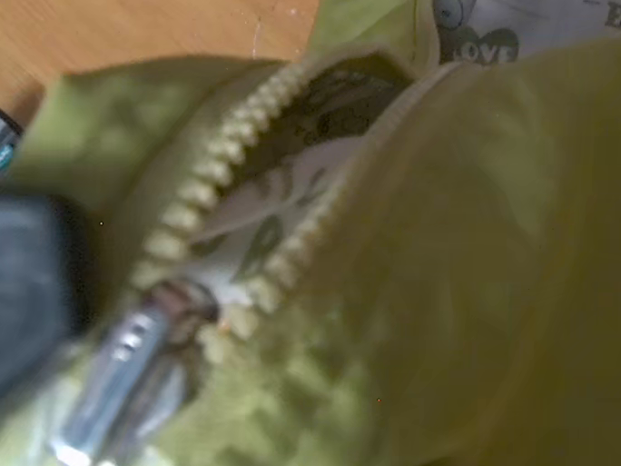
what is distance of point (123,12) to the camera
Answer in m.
0.438 m
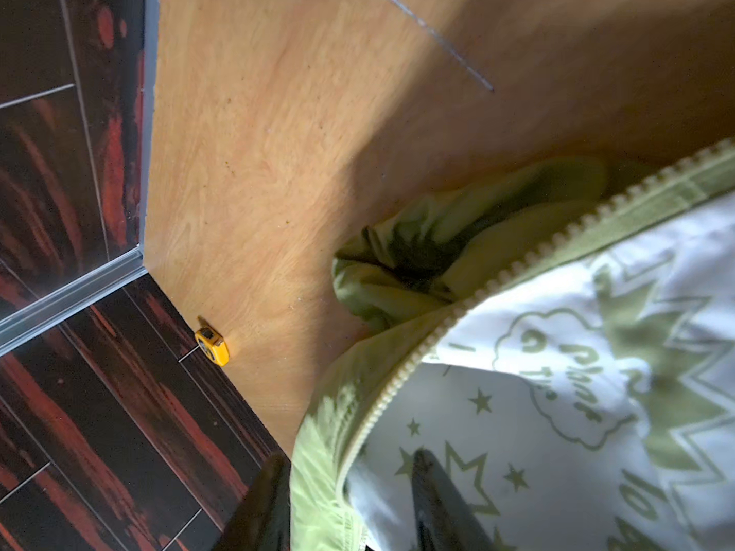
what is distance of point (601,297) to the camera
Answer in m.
0.112 m
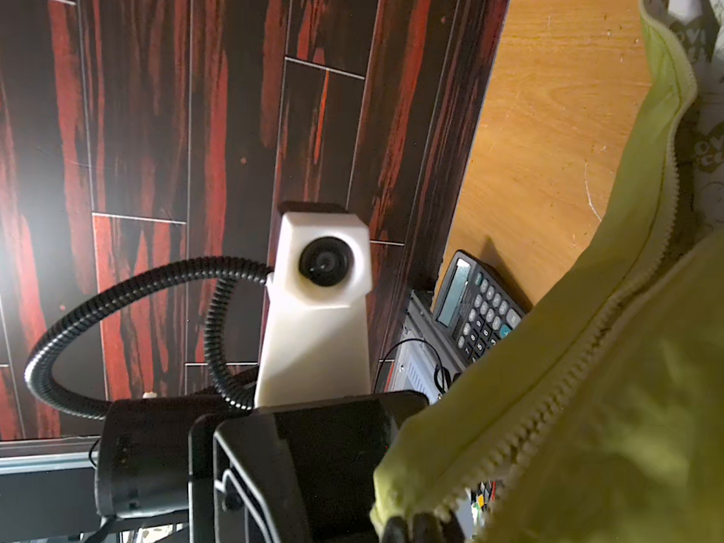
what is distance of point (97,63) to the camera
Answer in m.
0.558 m
